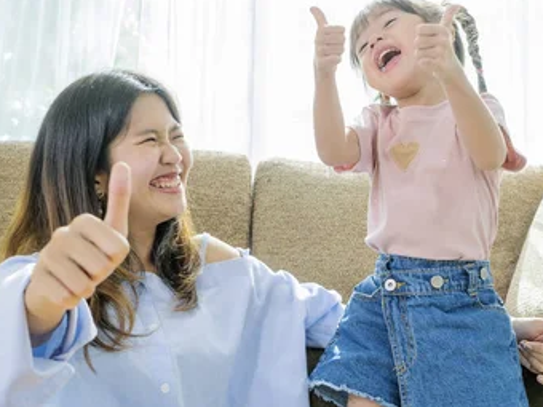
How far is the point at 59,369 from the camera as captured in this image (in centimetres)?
102

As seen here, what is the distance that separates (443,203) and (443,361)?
0.26 metres

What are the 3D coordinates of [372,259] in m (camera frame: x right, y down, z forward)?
(0.25, 0.14, 2.31)

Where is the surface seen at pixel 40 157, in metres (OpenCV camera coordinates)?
(-0.37, -0.07, 1.51)

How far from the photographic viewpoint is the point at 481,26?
3.00 m

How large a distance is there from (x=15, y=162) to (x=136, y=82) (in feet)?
3.66

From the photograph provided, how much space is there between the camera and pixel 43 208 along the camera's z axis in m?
1.49

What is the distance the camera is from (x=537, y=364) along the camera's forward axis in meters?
1.51

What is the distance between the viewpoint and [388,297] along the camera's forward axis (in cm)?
147

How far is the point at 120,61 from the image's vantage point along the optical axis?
3.09 meters

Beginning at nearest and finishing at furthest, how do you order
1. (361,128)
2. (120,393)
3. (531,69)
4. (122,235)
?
(122,235) < (120,393) < (361,128) < (531,69)

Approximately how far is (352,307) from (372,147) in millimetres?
290

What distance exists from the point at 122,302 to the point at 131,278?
0.21 feet

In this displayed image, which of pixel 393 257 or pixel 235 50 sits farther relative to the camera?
pixel 235 50

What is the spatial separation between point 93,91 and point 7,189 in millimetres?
1106

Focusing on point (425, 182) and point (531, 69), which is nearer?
point (425, 182)

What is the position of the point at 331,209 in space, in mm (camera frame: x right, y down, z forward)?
(154, 16, 2377)

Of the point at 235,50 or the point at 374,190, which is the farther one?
the point at 235,50

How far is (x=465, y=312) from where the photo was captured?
4.73 ft

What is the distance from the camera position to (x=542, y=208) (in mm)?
2255

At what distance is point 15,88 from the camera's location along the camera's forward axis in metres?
3.07

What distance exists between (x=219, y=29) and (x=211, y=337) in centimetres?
179

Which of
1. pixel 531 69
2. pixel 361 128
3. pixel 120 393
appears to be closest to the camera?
pixel 120 393
